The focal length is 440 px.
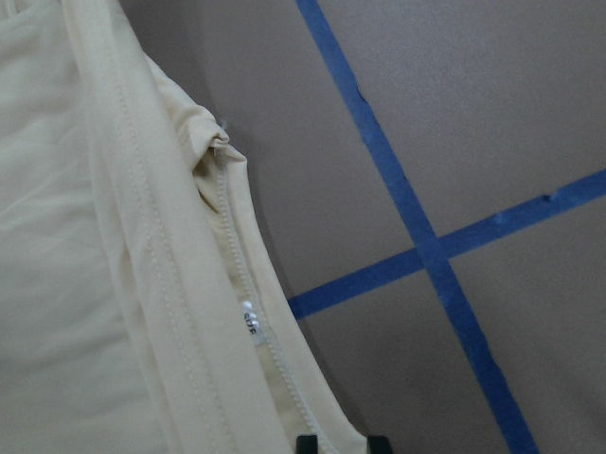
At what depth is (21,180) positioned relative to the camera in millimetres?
236

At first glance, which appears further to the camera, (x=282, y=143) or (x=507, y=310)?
(x=282, y=143)

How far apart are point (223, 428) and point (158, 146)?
0.127 m

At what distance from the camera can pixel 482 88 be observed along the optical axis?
197 mm

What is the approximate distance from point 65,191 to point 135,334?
0.285 ft

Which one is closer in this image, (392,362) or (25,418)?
(392,362)

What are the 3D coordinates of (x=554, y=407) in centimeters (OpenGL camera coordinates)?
(9.2, -6.7, -16.1)

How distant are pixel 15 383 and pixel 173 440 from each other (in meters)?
0.088

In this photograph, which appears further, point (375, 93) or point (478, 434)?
point (375, 93)

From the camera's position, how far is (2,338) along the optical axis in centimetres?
21.7

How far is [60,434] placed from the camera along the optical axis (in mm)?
201

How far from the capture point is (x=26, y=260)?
0.736ft

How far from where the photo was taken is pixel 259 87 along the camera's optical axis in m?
0.221

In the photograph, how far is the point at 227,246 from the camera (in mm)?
205

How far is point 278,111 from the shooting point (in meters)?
0.215

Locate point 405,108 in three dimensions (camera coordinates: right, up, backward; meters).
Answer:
(0.047, 0.054, -0.203)

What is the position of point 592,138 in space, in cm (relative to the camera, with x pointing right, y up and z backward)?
(12.1, 3.7, -18.3)

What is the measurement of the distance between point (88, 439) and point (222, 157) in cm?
14.4

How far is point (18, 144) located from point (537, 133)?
0.868 ft

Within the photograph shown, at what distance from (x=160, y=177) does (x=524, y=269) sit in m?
0.160

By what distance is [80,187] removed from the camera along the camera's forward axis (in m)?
0.227
